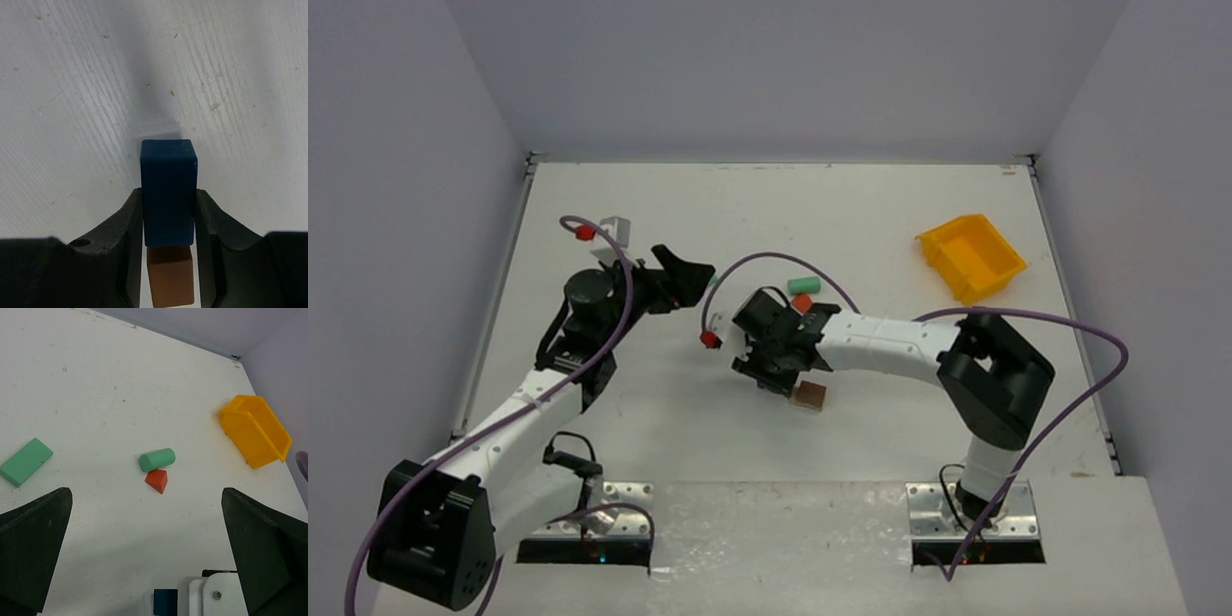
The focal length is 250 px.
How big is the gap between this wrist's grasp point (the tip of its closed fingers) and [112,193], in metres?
0.06

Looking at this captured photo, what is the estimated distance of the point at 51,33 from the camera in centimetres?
14.3

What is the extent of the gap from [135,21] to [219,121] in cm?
7.7

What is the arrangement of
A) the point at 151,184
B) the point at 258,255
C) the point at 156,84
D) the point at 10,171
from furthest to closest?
the point at 10,171 > the point at 156,84 > the point at 151,184 > the point at 258,255

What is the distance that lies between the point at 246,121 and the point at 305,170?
0.06 meters

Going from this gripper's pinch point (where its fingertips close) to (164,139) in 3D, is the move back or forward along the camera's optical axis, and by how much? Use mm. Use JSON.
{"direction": "forward", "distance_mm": 20}

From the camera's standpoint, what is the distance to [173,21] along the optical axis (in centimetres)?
14.0

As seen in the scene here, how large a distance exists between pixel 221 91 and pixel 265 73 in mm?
29

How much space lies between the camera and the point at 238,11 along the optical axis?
0.14 meters

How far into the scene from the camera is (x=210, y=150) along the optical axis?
0.565 feet

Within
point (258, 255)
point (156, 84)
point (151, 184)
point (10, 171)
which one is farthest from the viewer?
point (10, 171)

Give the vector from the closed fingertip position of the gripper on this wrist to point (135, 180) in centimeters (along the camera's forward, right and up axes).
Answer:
(3.3, -2.4, 0.1)

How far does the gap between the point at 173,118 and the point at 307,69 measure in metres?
0.09

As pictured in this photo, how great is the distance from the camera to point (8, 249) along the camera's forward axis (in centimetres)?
3.5

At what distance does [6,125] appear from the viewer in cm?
16.5

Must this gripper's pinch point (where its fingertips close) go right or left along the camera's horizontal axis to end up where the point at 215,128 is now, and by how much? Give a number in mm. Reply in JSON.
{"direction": "right", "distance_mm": 30}

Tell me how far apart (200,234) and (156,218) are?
0.177 feet

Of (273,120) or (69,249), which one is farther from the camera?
(273,120)

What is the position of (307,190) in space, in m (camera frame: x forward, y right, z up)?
(0.186, 0.120, -0.028)

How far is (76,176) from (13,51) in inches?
3.30

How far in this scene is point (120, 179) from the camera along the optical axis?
18.1cm

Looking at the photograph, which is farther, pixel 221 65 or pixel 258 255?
pixel 221 65

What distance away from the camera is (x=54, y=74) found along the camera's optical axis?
0.15m

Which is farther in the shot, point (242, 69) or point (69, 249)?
point (242, 69)

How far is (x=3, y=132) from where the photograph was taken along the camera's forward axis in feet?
0.55

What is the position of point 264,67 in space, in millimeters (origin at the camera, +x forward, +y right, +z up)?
(149, 67, 53)

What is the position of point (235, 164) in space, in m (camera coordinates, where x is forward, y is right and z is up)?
(0.177, 0.059, -0.008)
